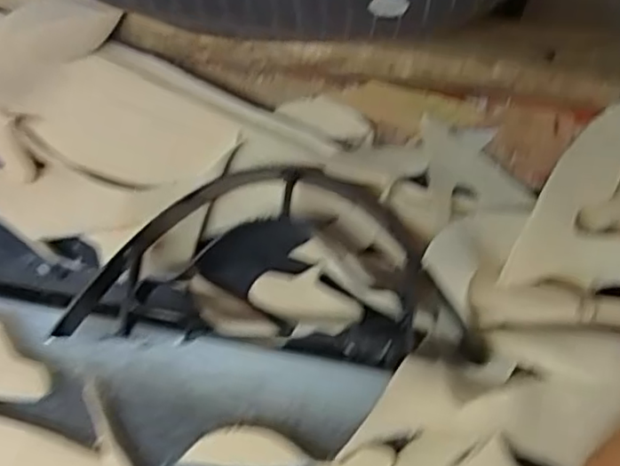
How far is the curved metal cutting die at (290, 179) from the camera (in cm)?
40.6
